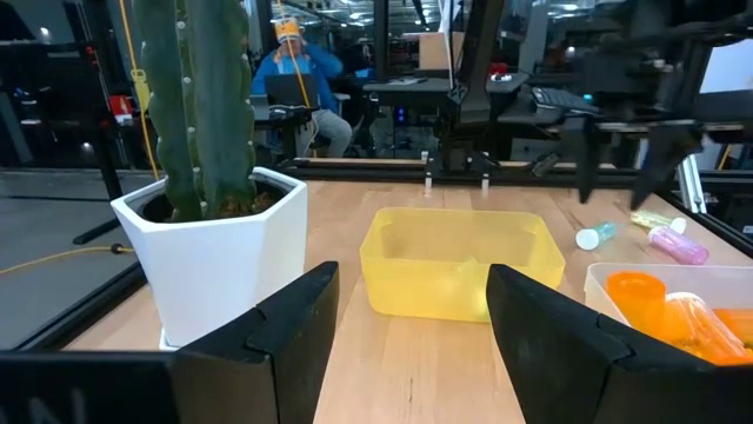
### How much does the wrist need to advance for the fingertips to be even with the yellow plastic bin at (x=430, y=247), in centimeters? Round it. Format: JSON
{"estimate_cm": 34}

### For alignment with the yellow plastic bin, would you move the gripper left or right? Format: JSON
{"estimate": "right"}

